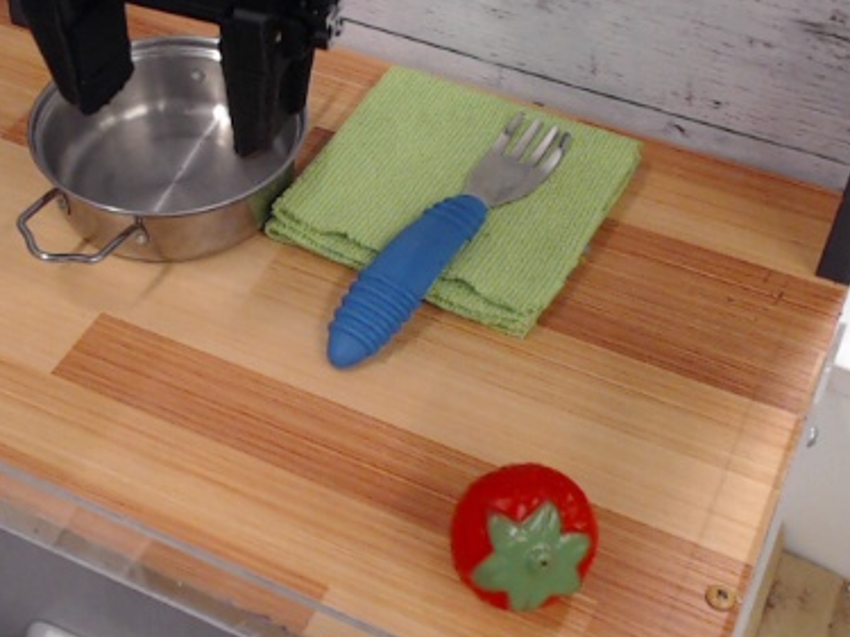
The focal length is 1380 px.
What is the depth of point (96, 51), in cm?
39.2
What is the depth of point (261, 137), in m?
0.37
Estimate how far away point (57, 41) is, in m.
0.38
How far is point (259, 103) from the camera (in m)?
0.36
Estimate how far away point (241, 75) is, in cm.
35.5
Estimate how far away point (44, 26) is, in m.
0.38
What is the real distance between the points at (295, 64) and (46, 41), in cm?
6.9
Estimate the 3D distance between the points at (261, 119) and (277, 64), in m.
0.02
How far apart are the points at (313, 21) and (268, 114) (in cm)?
3.0
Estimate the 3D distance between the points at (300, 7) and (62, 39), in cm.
7.2
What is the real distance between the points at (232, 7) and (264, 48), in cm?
1.4
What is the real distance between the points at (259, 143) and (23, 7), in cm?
7.4
